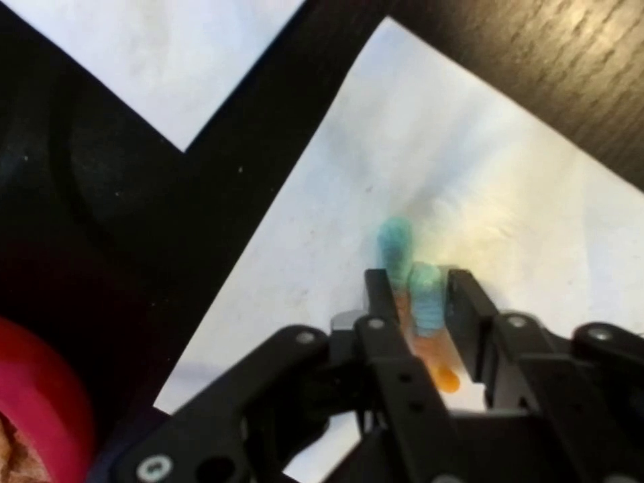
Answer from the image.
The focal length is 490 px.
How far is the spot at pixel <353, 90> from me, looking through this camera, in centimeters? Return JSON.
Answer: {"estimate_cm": 15.9}
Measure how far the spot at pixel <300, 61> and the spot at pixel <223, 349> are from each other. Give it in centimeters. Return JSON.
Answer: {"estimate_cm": 11.0}
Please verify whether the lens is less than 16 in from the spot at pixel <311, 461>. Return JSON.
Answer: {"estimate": true}
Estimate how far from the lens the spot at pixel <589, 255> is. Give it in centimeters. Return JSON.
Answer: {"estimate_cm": 17.0}
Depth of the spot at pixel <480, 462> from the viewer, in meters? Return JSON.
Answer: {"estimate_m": 0.080}
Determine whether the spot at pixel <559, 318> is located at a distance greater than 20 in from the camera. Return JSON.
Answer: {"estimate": false}
